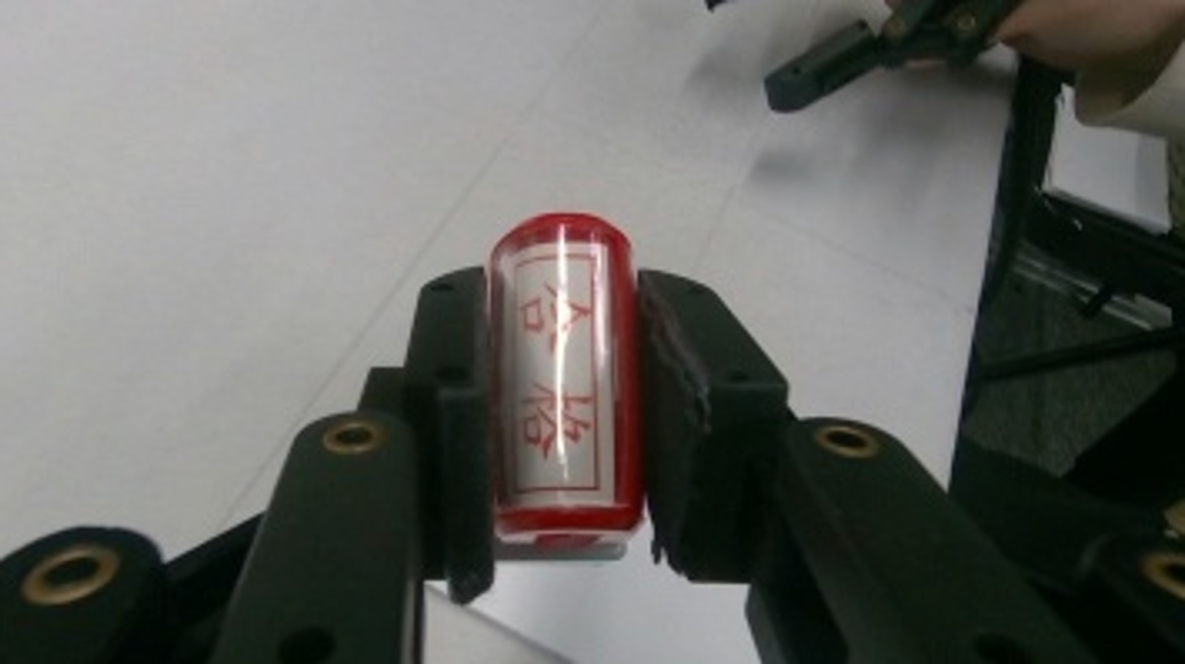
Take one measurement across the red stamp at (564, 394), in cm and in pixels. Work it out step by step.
Real size ≈ 4.9 cm
Opposite edges: (557, 214), (571, 551)
Apparent size = √((571 − 557)² + (551 − 214)²) = 337 px
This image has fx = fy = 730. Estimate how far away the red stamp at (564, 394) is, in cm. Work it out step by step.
Depth = focal length × real size / apparent size = 730 × 4.9 / 337 = 10.6 cm
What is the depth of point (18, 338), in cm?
22.8
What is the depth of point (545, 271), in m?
0.105
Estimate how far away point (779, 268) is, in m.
0.286
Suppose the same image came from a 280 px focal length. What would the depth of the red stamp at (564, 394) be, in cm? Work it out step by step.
Depth = focal length × real size / apparent size = 280 × 4.9 / 337 = 4.1 cm
